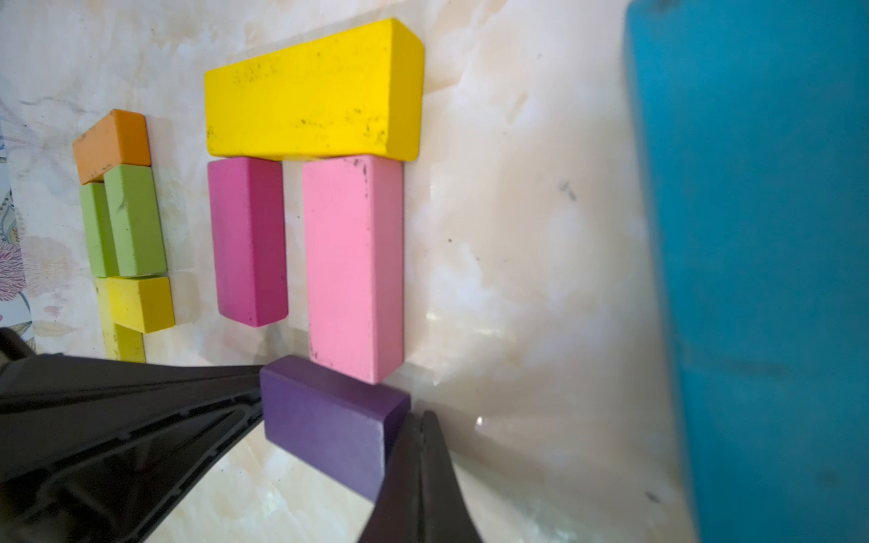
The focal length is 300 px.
Set the gripper width for the magenta block seen at (247, 240): how wide is it? (in cm)

3.0cm

ok so the magenta block seen at (247, 240) and the small yellow block seen at (138, 301), which one is further away from the camera in this shot

the small yellow block

What's the distance from my viewpoint to the green block seen at (128, 221)? (in cm)

17.4cm

